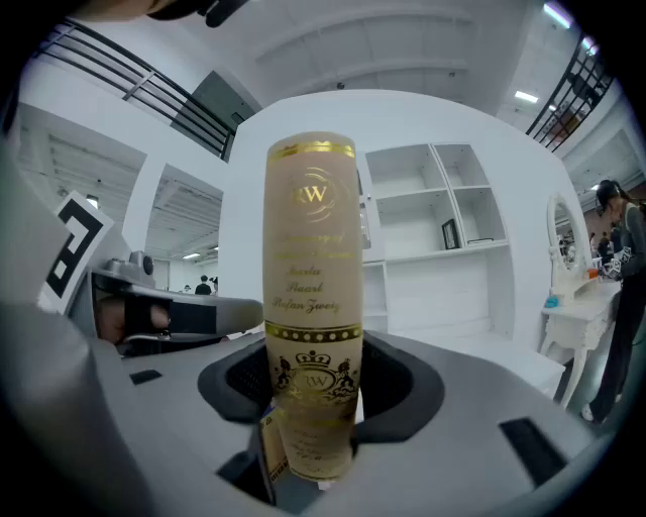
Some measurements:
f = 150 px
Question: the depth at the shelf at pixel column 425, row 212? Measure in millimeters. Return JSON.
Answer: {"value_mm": 858}

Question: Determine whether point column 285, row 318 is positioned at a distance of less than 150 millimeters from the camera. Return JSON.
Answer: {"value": true}

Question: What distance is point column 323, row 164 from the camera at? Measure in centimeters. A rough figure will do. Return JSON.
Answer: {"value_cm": 7}

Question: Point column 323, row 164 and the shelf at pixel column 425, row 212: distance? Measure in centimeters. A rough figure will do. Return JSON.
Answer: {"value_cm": 105}

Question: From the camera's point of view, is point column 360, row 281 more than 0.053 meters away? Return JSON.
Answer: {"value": true}

